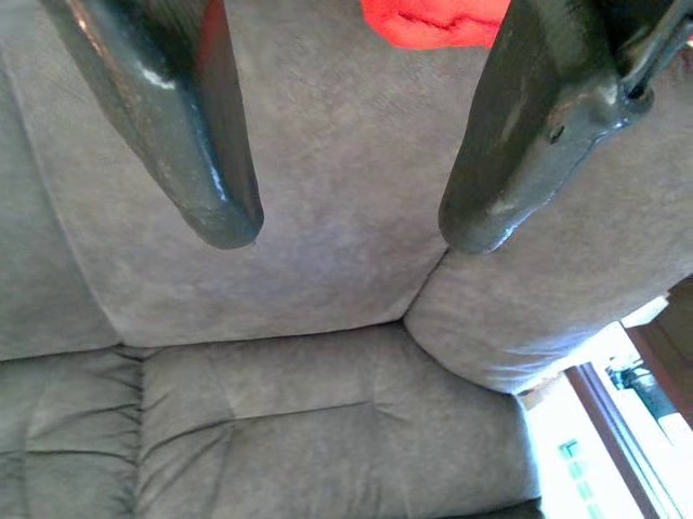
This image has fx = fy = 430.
From where the picture was taken, the spot at pixel (23, 74) is about 13.3 inches away.
Looking through the camera, the spot at pixel (546, 307) is about 21.5 inches away.
The spot at pixel (535, 450) lies at roughly 30.2 inches from the camera.
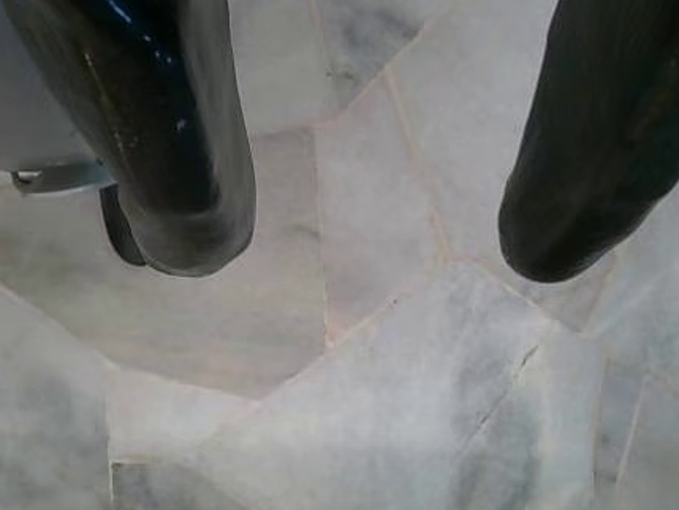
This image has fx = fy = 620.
From where the picture was taken, the spot at pixel (166, 132) is about 2.4 inches away.
Looking through the camera, the spot at pixel (337, 320) is about 24.4 inches away.
The spot at pixel (375, 208) lies at roughly 24.5 inches from the camera.
